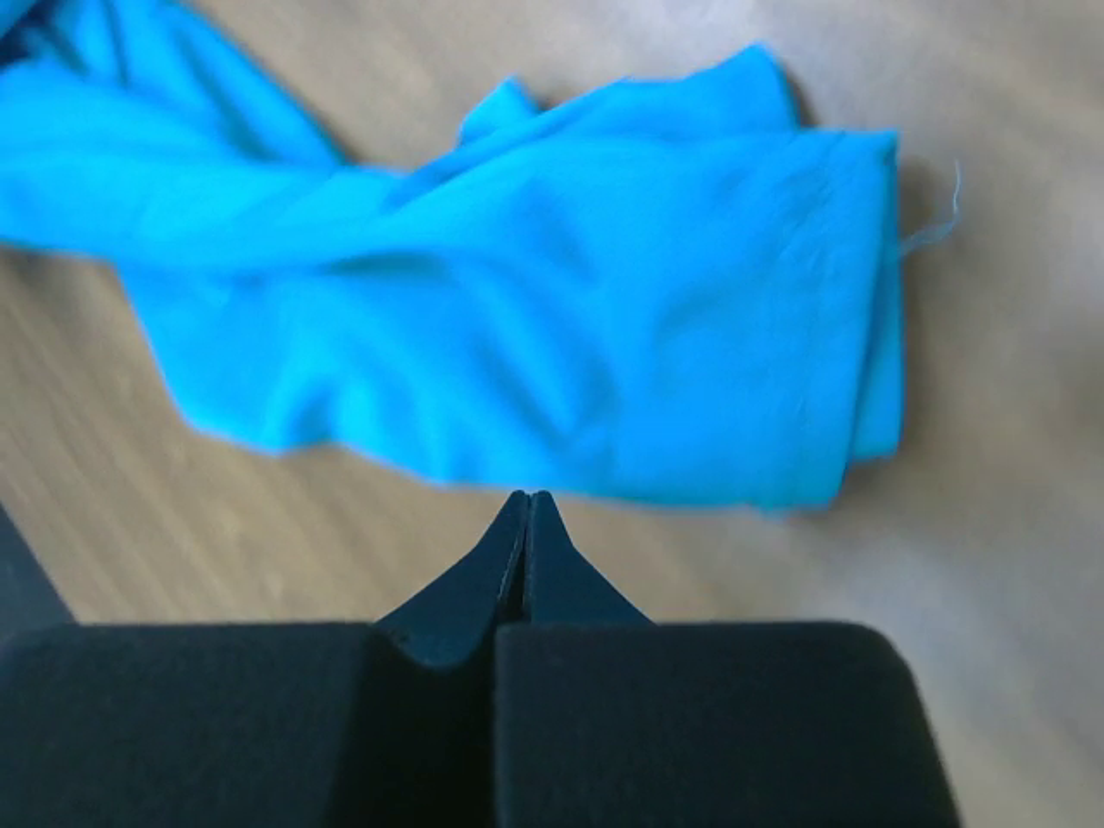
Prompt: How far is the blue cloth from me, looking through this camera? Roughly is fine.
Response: 6 inches

